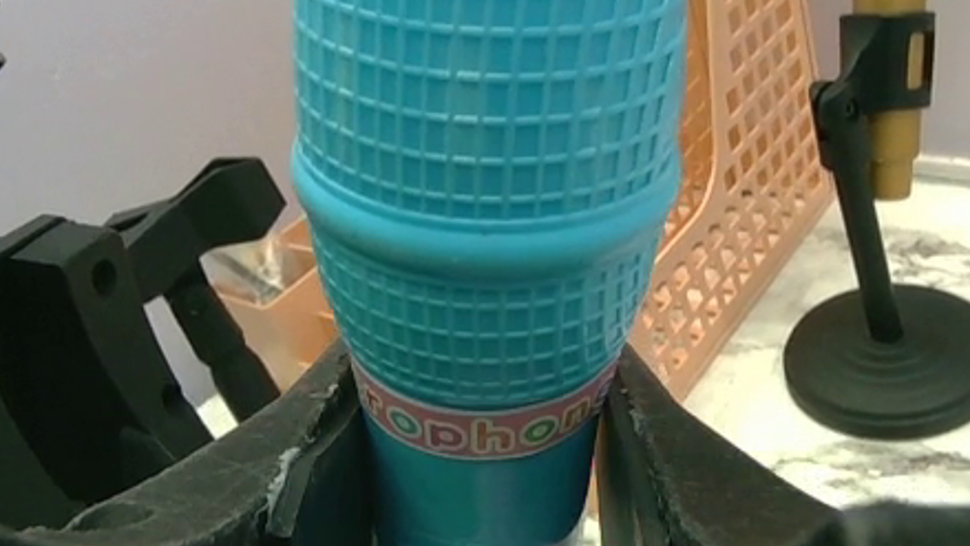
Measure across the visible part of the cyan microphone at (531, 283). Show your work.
Actual span ~ 3.6 cm
Endpoints: (323, 280), (646, 286)
Span in the image = sqrt((646 - 323)**2 + (286 - 280)**2) = 323 px
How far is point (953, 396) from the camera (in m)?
0.422
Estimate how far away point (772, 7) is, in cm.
52.9
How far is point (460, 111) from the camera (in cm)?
7.7
